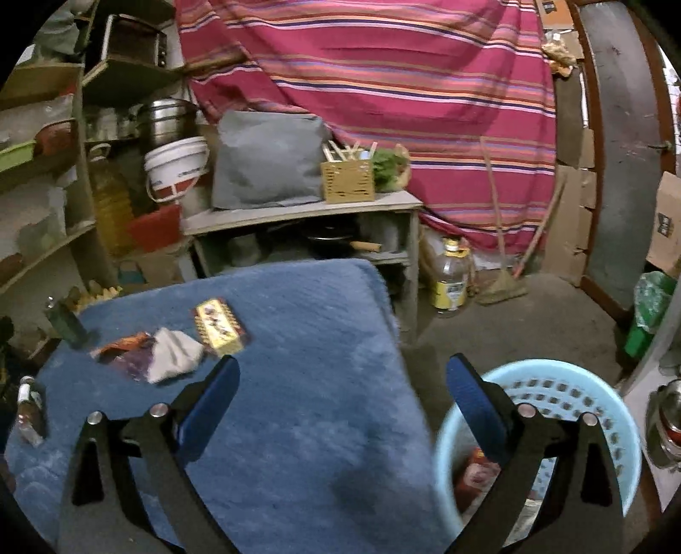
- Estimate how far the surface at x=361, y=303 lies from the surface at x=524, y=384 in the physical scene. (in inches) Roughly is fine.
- Just about 10 inches.
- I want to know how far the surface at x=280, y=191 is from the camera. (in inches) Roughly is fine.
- The depth is 32 inches.
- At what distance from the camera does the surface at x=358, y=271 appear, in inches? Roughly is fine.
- Roughly 19 inches.
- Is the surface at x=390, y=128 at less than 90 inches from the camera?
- Yep
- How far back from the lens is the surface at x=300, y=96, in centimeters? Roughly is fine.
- Depth: 90 centimeters.
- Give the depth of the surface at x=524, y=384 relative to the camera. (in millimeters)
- Close to 239 millimeters.
